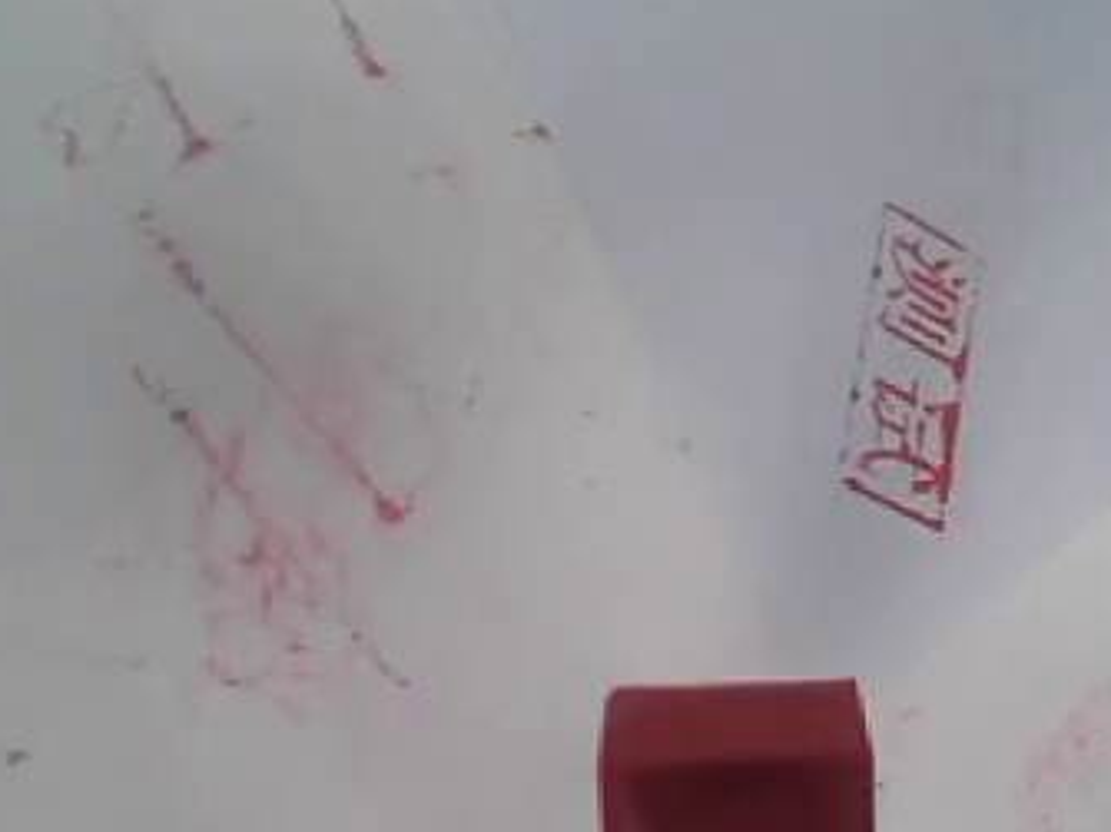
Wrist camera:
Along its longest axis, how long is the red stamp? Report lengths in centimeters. 4.0 cm
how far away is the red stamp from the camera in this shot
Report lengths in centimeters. 21.6 cm
